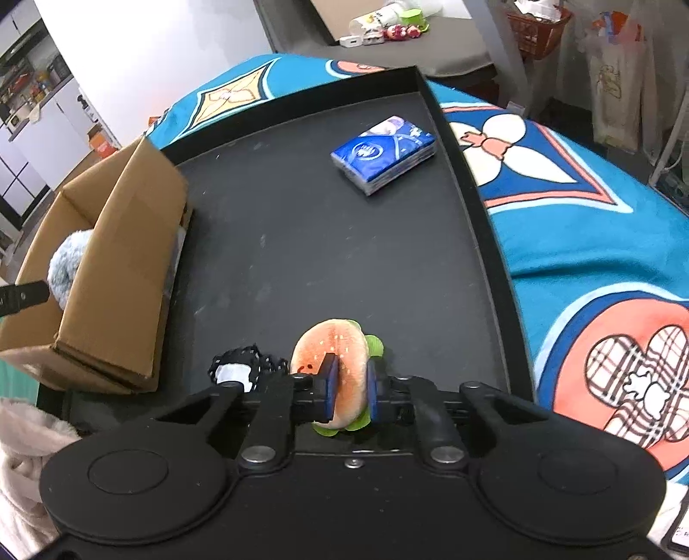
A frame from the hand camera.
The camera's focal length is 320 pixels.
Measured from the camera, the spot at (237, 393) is 0.08 meters away.
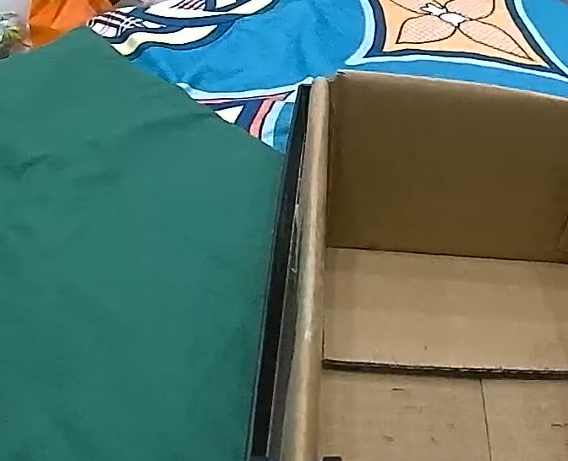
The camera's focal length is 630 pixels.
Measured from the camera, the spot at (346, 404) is 0.24 meters away.
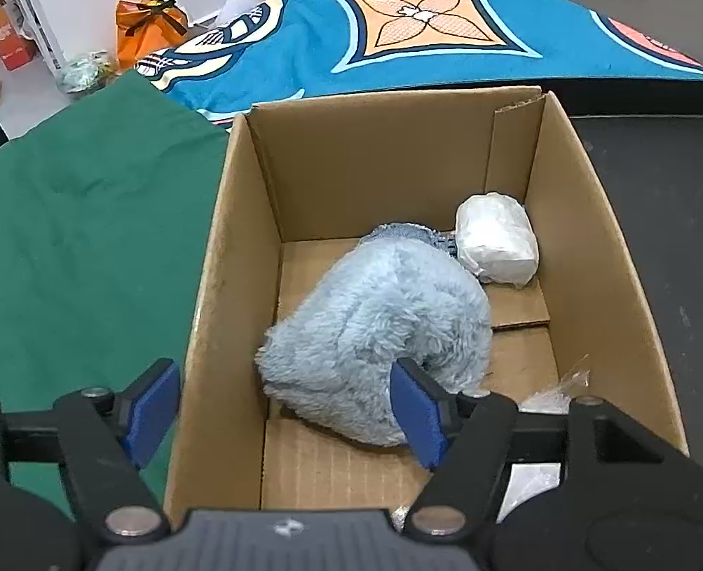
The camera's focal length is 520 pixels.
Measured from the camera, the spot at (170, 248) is 0.33 meters away.
